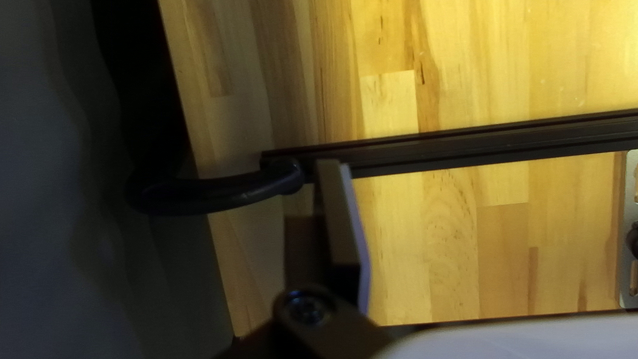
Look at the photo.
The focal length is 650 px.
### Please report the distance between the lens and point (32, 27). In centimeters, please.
43.8 cm

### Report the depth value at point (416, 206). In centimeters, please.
45.2 cm

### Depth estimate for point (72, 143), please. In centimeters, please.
47.0 cm

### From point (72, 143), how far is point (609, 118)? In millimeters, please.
370 mm

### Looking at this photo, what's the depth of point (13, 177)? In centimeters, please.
39.8 cm

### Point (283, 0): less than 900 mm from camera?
Yes

